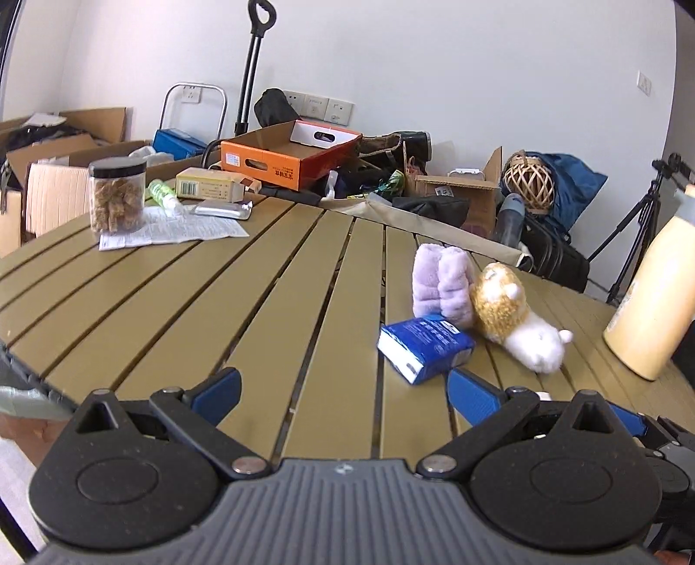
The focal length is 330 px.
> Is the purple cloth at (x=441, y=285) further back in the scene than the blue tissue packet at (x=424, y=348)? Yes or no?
yes
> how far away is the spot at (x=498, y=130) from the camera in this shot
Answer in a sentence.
Along the camera's viewing axis, the spot at (x=498, y=130) is 97.1 centimeters out.
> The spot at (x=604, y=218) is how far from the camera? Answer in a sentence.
Seen from the camera, the spot at (x=604, y=218) lies at a depth of 101.7 centimeters.
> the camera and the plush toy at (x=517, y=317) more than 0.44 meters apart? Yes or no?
no
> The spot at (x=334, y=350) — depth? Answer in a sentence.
From where the picture was taken, the spot at (x=334, y=350) is about 27.3 centimeters away.
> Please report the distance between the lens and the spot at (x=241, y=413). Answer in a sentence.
Looking through the camera, the spot at (x=241, y=413) is about 19.2 centimeters away.
